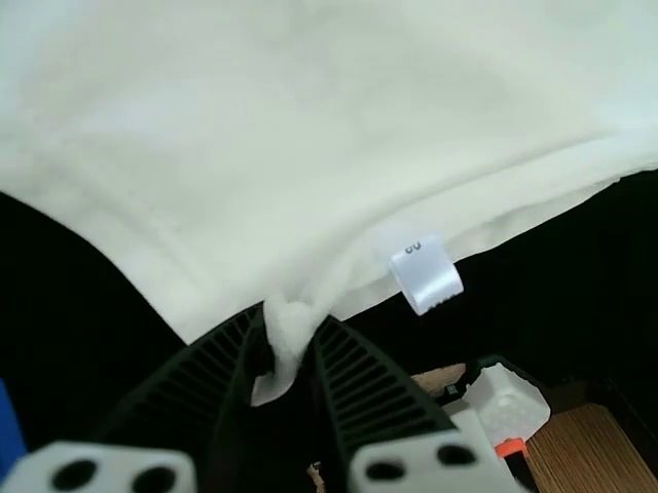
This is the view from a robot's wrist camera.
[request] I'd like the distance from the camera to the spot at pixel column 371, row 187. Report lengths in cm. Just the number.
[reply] 15.0
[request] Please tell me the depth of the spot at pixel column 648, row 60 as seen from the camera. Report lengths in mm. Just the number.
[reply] 150
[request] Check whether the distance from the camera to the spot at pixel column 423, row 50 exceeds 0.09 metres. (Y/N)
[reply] Y
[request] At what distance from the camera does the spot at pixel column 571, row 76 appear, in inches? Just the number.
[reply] 5.9
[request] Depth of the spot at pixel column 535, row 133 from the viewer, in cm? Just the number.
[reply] 15.0
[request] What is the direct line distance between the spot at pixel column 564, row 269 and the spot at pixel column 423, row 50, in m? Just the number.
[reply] 0.100
